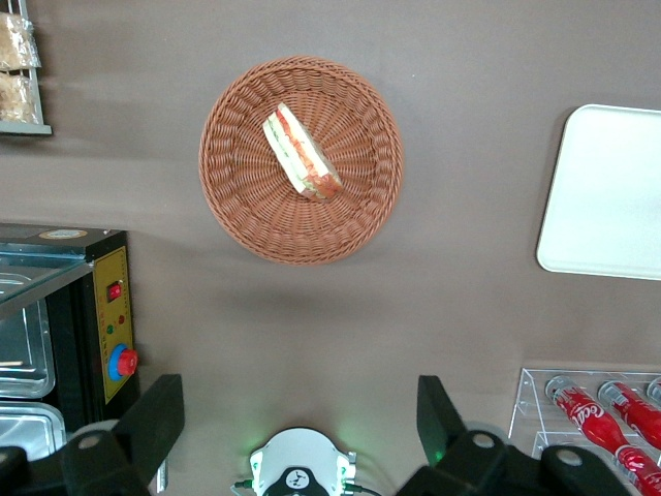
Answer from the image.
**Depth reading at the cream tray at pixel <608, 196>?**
64.2 centimetres

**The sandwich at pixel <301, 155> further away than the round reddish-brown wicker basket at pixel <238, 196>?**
no

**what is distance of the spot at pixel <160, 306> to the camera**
68.9 centimetres

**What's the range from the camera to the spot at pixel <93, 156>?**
62.2 centimetres

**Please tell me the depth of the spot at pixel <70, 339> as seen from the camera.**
55.3 centimetres

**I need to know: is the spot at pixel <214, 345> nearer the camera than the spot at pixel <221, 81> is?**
no

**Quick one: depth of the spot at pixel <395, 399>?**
74.2 centimetres

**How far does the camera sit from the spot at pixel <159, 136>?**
61.5 centimetres

